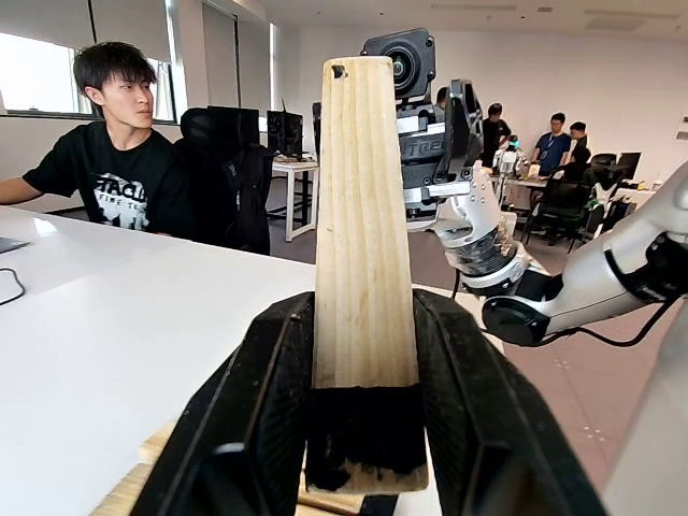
Question: Pixel (591, 281) is less than 20 inches from camera, true?
Answer: yes

Question: What depth does the camera see the leg at (360, 214) at in inches? Tell me briefly.
Answer: Roughly 4.0 inches.

Question: What's the z-distance of pixel (427, 425) from the camera in inches? Tell me briefly.
Answer: Depth: 3.0 inches.

Question: Pixel (357, 340): more than 5 inches from the lens or not?
Answer: no

Question: How far from the camera would you say pixel (370, 316) is in inches? Tell me briefly.
Answer: 3.5 inches, roughly.

Question: I need the actual distance from the leg at (360, 214) to pixel (360, 321), not the on-screen one. (Unit: inches) Tell me briefly.
Answer: Best guess: 1.4 inches.

